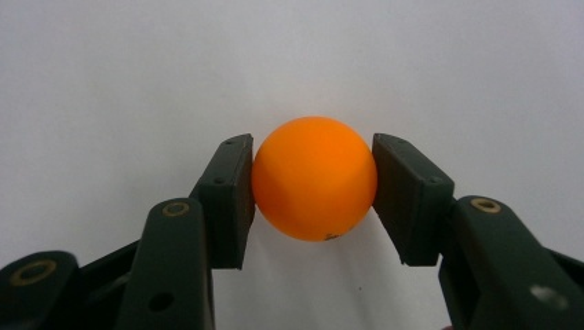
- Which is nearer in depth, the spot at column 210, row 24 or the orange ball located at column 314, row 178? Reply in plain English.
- The orange ball located at column 314, row 178 is in front.
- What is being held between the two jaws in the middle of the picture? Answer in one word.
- Ball
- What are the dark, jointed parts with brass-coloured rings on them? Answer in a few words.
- The gripper's jaws
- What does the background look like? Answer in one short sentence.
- It is a plain, pale grey or white surface.
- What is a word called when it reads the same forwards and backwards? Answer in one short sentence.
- A word that reads the same both ways is called a palindrome.
